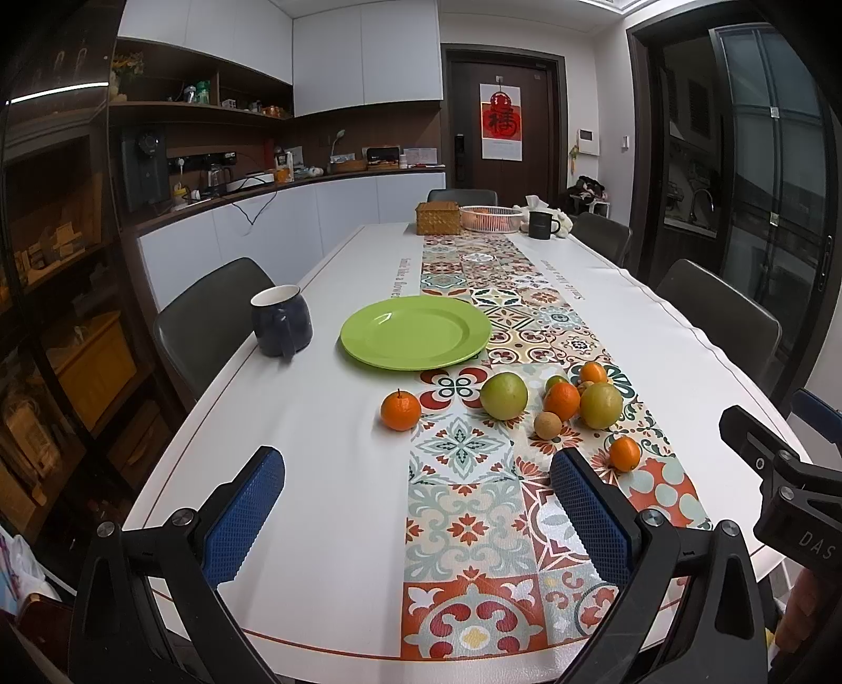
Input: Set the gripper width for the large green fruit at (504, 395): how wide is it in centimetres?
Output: About 4.8 cm
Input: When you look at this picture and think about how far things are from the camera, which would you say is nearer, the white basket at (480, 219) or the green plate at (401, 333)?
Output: The green plate
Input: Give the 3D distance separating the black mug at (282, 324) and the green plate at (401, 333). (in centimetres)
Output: About 17.7 cm
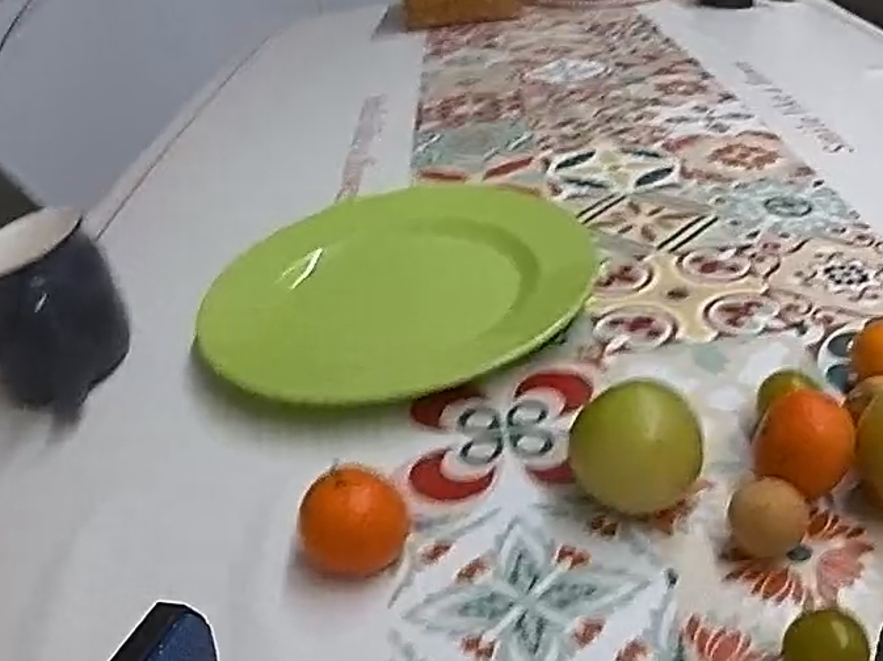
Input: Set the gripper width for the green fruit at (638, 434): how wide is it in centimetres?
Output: About 4.7 cm
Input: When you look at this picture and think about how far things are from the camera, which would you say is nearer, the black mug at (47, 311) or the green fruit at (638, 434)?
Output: The green fruit
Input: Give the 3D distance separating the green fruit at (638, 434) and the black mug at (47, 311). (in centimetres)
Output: About 29.4 cm
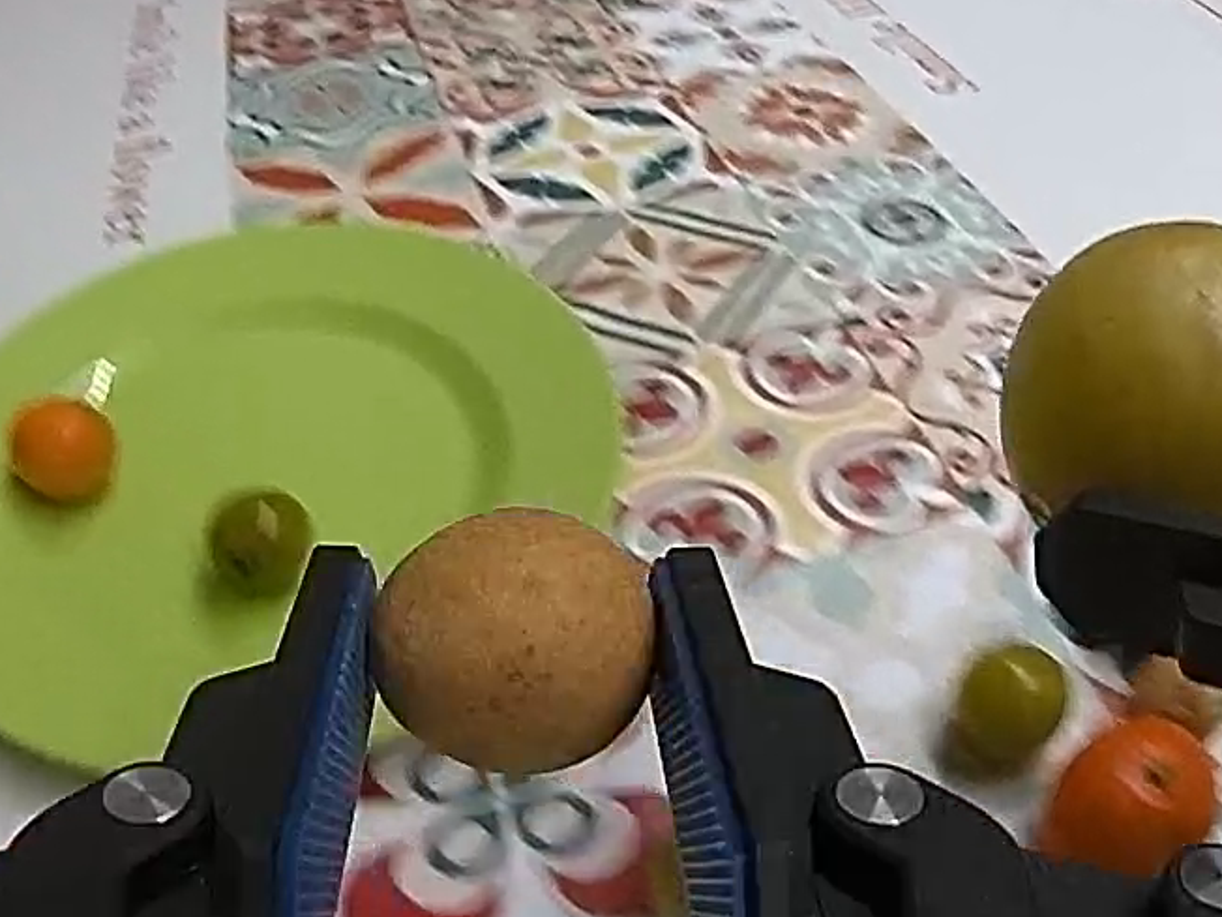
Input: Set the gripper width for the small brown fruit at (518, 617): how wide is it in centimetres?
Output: About 2.8 cm
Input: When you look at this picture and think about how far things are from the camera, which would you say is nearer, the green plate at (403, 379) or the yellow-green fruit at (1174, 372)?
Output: The yellow-green fruit
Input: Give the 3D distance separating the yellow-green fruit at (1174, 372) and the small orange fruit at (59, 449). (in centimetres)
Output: About 28.8 cm
